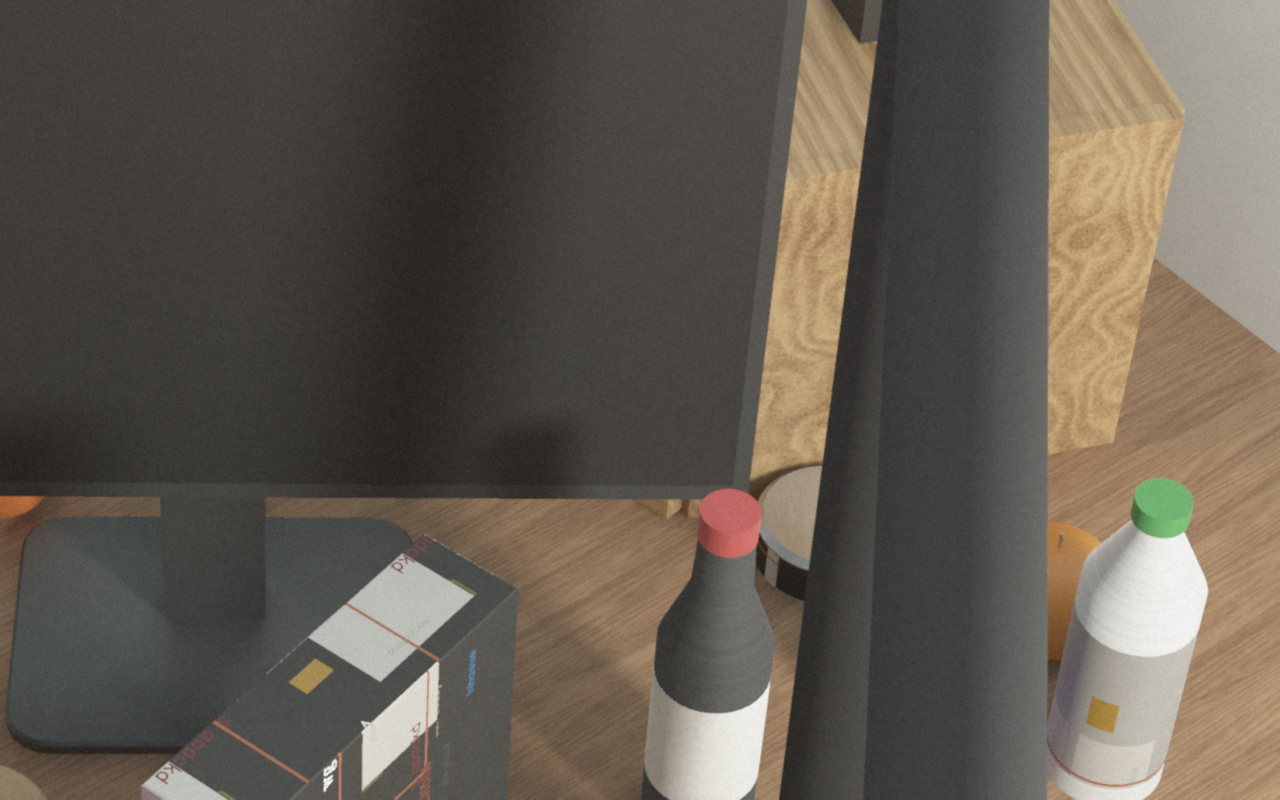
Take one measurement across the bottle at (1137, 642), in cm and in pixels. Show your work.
Real size: about 6.4 cm
Endpoints: (1069, 627), (1191, 654)
Size in pixels = sqrt((1191 - 1069)^2 + (654 - 627)^2) = 125 px
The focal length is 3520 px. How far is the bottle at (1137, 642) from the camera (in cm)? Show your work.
Distance from the camera = focal length * real size / size in pixels = 3520 * 6.4 / 125 = 180.2 cm
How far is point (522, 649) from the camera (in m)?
1.950
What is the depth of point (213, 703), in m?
1.894
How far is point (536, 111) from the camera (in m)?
1.687
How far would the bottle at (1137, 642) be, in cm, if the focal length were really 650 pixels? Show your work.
Distance from the camera = focal length * real size / size in pixels = 650 * 6.4 / 125 = 33.3 cm
